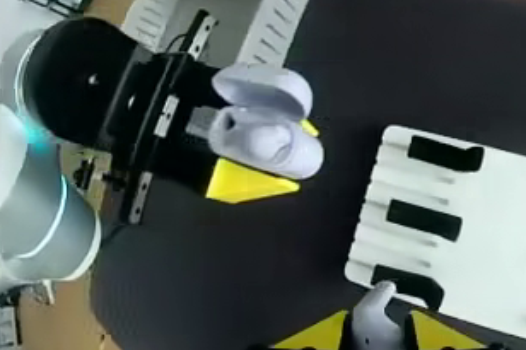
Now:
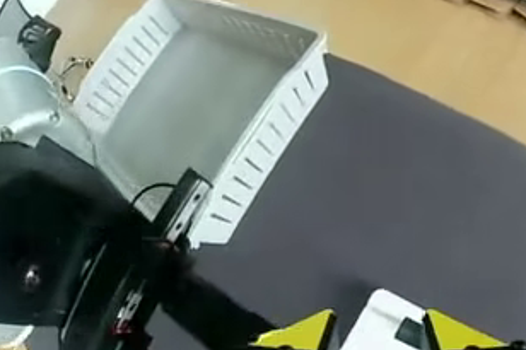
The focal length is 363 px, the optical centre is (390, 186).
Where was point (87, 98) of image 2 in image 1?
hidden
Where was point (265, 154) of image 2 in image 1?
[271, 51]
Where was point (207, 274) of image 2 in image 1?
hidden
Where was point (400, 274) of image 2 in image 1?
[404, 110]
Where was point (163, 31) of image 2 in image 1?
[164, 5]
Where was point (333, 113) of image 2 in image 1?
[321, 9]
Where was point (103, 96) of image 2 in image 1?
hidden
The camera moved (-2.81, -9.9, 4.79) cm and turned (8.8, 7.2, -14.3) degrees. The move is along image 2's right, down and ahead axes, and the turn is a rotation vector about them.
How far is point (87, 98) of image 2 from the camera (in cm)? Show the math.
In image 1: hidden, so can't triangulate
Estimated depth ≈ 36.9 cm
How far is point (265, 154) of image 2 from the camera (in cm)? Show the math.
In image 1: (271, 51)
Lens distortion: too large to triangulate
Estimated depth ≈ 33.7 cm
